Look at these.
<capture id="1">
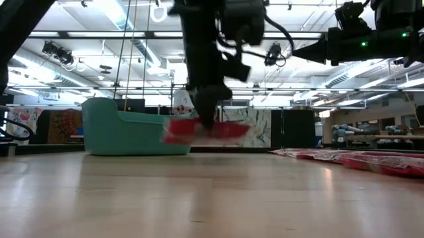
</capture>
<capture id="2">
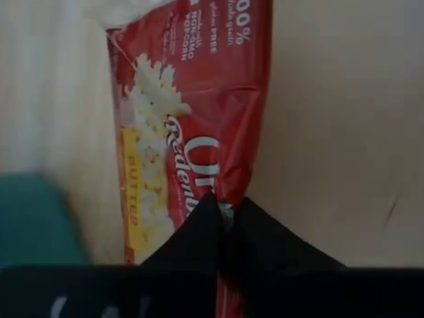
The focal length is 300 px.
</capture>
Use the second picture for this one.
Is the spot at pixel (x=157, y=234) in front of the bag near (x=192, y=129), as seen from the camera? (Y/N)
N.
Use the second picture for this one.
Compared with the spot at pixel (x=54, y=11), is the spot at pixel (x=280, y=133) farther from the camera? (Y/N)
N.
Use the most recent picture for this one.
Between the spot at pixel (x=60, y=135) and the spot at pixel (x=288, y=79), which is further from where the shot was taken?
The spot at pixel (x=60, y=135).
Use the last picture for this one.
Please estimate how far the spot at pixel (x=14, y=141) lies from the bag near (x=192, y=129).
Roughly 220 millimeters.
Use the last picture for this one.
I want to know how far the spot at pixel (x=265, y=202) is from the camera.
Roughly 168 millimeters.
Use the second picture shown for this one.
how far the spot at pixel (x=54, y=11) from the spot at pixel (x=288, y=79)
Roughly 183 millimeters.
